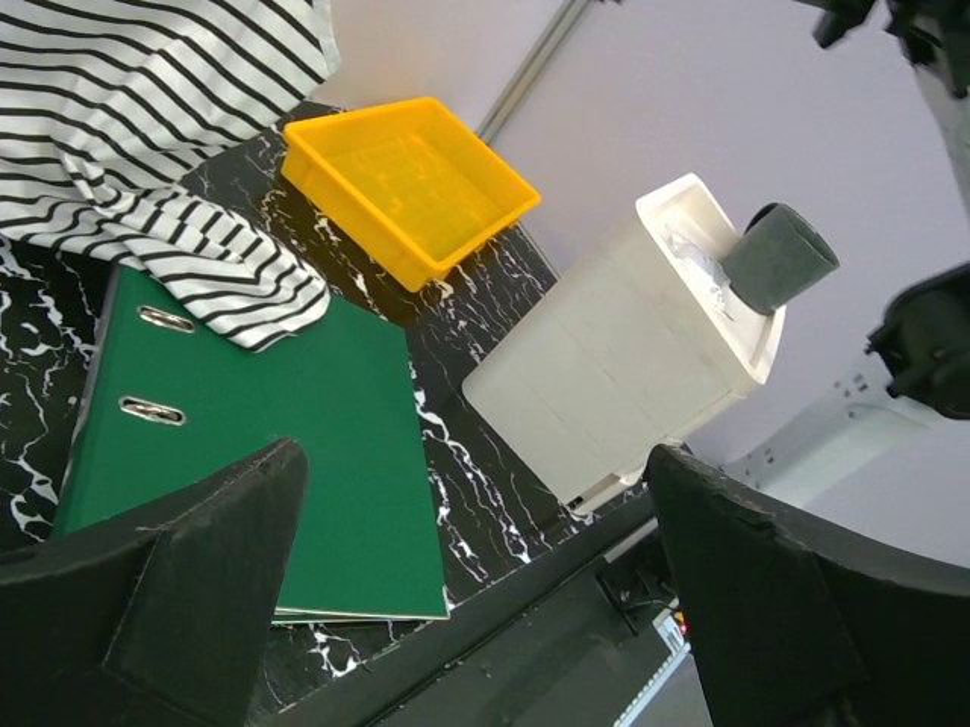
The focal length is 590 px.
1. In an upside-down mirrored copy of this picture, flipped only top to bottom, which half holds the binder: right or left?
left
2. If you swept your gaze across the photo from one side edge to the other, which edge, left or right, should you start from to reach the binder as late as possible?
right
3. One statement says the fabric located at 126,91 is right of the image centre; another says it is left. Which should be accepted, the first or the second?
the second
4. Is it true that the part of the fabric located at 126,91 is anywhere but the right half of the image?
yes
